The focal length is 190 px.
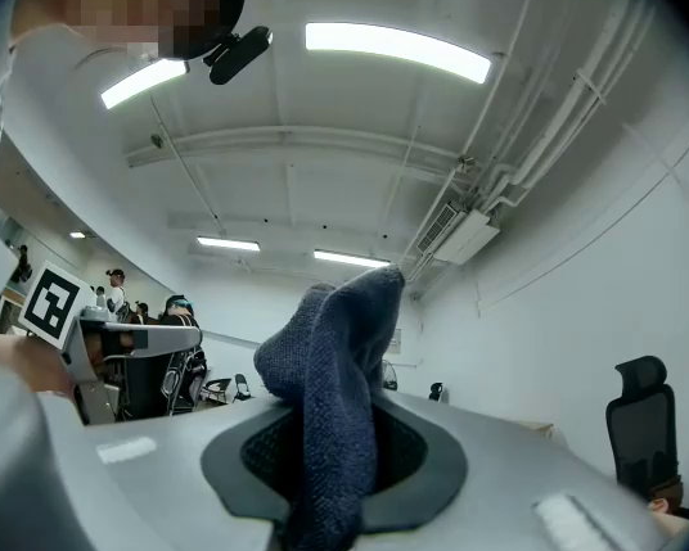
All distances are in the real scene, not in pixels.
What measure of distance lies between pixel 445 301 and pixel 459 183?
2133 mm

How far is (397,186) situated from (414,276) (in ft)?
6.04

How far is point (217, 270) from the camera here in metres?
4.33

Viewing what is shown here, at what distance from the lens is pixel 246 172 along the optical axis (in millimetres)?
2499

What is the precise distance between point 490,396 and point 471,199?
95.67 inches

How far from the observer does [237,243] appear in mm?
2926

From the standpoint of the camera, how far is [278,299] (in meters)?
4.21

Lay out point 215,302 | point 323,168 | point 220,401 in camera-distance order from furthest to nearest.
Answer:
point 215,302
point 220,401
point 323,168

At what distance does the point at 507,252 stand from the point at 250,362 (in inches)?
189.55

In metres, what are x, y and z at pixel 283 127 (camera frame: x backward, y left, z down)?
(-1.873, 0.672, -1.702)

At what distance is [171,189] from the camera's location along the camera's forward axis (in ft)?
8.50

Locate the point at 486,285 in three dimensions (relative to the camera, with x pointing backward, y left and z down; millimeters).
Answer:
(-2400, -2002, 118)

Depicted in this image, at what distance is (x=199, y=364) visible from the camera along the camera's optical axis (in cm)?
104.8

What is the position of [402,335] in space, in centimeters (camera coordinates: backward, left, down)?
(-411.6, -131.8, 133.8)

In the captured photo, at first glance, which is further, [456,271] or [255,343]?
[255,343]

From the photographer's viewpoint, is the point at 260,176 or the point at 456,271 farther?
the point at 456,271

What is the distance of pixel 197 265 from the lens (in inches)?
170.44

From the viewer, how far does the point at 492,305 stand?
2.21 m

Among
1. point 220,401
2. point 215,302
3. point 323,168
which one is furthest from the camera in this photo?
point 215,302

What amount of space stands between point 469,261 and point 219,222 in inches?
170.04

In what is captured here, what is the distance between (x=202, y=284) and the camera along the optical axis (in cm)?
412.8

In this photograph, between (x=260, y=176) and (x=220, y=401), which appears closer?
(x=260, y=176)

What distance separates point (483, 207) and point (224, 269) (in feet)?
17.18
